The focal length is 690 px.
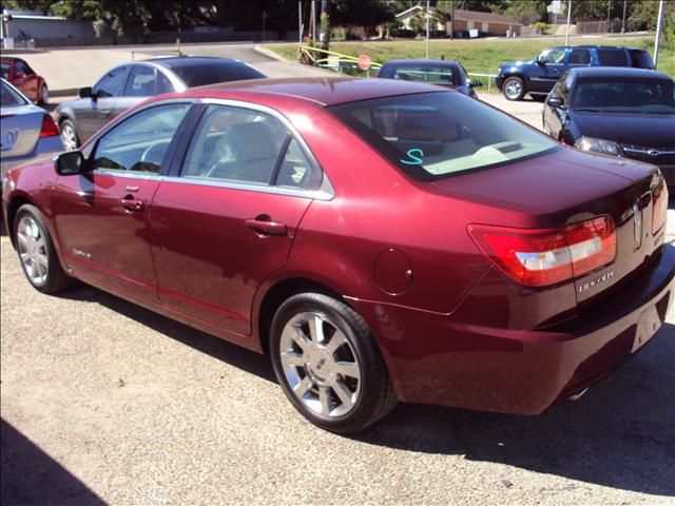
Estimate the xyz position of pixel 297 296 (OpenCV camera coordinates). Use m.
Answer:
(-0.19, 0.21, 3.31)

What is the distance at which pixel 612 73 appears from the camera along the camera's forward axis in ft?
30.5

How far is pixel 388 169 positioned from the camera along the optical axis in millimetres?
3092

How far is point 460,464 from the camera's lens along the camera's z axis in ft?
10.2

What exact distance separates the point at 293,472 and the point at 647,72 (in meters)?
8.39

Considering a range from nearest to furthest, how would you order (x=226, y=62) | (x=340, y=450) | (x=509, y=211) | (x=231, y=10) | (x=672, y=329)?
(x=509, y=211) → (x=340, y=450) → (x=672, y=329) → (x=226, y=62) → (x=231, y=10)

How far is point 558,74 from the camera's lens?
21078 millimetres

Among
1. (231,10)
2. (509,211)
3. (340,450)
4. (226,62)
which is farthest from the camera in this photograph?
(231,10)

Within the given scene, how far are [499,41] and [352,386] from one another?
53346 millimetres

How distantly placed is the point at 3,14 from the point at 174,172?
62397mm

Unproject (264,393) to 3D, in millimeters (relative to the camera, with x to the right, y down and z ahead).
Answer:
(-406, 780, 3832)

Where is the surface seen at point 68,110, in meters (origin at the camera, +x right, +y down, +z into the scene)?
(-4.47, -2.37, 11.48)

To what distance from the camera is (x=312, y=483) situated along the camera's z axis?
3.04 metres

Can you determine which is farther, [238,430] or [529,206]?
[238,430]

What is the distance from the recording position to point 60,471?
3.24 meters

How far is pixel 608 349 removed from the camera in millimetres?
2922

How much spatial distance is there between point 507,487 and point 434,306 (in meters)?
0.84

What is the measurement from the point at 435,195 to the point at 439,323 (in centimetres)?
54

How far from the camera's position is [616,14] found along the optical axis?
179ft

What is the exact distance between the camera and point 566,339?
2723 millimetres

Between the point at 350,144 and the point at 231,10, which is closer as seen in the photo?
the point at 350,144

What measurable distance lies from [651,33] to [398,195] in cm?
2772
